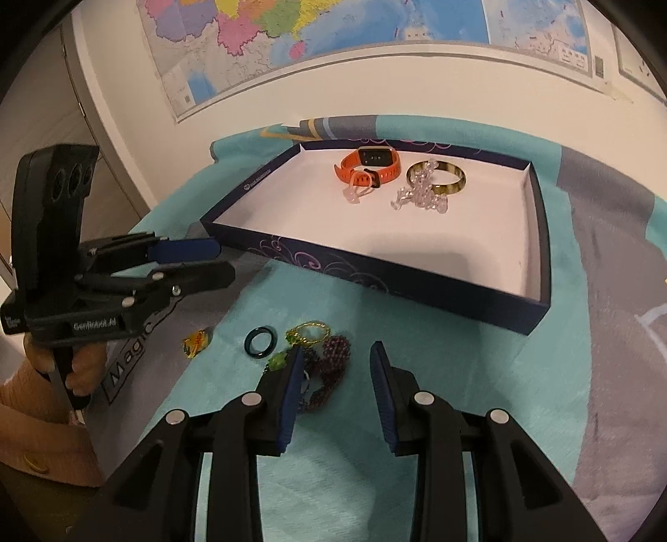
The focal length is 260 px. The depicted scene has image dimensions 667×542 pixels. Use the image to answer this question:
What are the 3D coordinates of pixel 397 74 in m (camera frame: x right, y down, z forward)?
(0.083, -0.283, 0.241)

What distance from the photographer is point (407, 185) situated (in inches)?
9.23

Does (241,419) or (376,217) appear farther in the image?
(376,217)

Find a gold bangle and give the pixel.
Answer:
(446, 179)

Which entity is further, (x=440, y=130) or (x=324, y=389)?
(x=440, y=130)

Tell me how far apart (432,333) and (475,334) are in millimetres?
26

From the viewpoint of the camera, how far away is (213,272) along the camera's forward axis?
142mm

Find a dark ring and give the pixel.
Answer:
[261, 342]

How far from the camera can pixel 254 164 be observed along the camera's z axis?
40.4 cm

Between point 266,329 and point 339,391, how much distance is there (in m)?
0.066

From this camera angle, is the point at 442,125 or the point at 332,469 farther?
the point at 442,125

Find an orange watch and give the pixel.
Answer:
(369, 165)

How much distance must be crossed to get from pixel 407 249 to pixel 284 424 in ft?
0.486

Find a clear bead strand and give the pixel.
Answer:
(421, 193)

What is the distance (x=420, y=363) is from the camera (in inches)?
5.03

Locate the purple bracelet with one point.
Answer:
(329, 362)

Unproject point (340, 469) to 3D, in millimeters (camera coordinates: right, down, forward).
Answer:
(3, 88, 101)

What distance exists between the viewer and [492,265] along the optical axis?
0.504ft

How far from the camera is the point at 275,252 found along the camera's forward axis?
0.645 feet

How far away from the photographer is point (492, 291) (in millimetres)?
110

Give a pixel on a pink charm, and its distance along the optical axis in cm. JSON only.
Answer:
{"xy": [357, 190], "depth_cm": 24.6}

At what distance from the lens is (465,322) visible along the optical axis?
0.135m

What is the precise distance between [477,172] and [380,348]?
0.740ft
